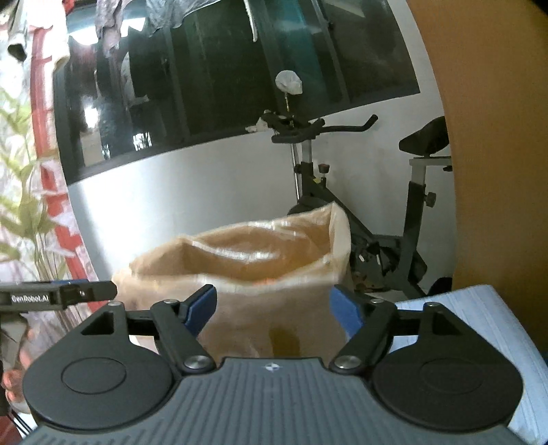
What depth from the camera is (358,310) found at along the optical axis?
0.292 ft

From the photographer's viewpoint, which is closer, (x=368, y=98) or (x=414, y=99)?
(x=414, y=99)

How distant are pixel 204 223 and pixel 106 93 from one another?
3.190 ft

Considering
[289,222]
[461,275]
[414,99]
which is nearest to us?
[289,222]

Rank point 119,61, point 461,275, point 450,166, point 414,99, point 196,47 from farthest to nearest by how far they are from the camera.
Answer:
1. point 196,47
2. point 119,61
3. point 414,99
4. point 450,166
5. point 461,275

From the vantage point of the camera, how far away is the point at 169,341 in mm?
63

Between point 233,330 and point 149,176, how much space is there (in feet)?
3.796

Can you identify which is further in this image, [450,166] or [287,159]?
[287,159]

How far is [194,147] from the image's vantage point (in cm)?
129.3

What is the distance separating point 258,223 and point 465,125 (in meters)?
0.429

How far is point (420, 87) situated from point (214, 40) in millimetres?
1359

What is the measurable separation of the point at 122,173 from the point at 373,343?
4.286ft

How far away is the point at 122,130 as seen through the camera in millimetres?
1164

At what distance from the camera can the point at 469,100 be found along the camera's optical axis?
1.031 feet

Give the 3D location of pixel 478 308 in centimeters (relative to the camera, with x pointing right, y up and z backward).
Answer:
(37.2, -14.8, -32.6)

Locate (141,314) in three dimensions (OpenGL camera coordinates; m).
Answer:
(-0.047, -0.032, -0.080)

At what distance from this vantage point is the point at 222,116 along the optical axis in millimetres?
1461

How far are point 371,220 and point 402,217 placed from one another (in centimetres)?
20.6

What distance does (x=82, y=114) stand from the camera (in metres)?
1.018

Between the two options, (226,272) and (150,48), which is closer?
(226,272)

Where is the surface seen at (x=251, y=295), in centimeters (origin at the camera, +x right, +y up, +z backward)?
(-1.6, -5.8, -20.7)

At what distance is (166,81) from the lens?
126.2 cm

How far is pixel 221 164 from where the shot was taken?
1383mm
